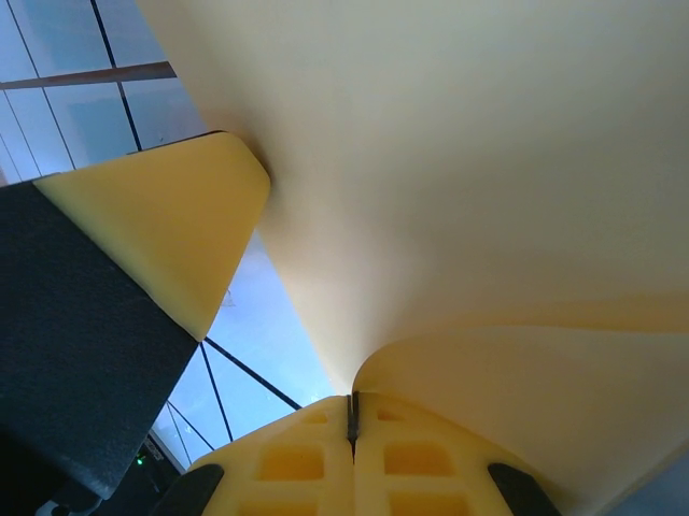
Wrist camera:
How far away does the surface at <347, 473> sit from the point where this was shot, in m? 0.062 metres
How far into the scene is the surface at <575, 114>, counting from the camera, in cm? 4.8 centimetres
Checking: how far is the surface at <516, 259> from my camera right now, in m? 0.060 metres
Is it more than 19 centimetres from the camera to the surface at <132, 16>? nope
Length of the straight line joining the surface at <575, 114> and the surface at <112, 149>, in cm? 16.6 centimetres
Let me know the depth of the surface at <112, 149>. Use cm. 16.4 centimetres
